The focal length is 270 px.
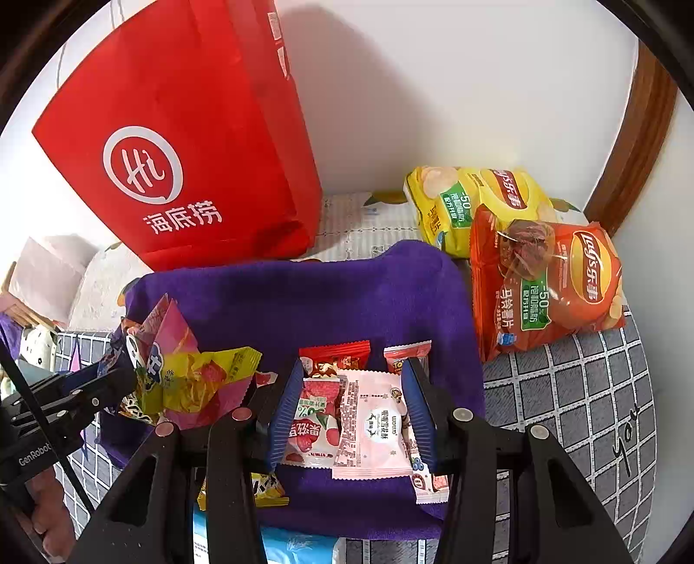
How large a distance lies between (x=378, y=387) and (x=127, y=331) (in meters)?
0.223

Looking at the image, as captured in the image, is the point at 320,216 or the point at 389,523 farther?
the point at 320,216

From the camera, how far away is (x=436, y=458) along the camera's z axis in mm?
64

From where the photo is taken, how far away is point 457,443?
6.7cm

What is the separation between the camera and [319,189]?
0.302m

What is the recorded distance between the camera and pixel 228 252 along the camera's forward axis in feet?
0.803

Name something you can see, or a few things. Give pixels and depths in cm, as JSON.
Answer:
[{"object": "tall red paper bag", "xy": [195, 152], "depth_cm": 14.3}, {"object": "yellow chip bag", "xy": [469, 200], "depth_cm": 21.7}, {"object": "cloth", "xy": [325, 304], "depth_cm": 22.7}, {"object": "strawberry packet", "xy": [312, 425], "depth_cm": 16.6}, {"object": "pale pink packet", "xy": [373, 425], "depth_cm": 15.7}, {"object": "orange chip bag", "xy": [547, 282], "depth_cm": 17.0}]

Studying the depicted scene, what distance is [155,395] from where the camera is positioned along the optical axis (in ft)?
0.486

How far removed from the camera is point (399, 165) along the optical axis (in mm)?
298

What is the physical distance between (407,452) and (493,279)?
0.456 ft

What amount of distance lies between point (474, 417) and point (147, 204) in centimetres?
27.5

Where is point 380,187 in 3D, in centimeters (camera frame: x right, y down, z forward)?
(3.6, -13.7, 32.0)

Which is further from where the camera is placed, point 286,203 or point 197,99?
point 286,203

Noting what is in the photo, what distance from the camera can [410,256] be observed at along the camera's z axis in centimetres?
21.7

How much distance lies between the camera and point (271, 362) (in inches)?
8.41

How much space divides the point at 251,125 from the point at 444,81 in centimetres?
20.7

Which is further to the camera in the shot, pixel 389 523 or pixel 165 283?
pixel 165 283

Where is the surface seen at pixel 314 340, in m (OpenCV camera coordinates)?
(-0.031, 0.038, 0.218)
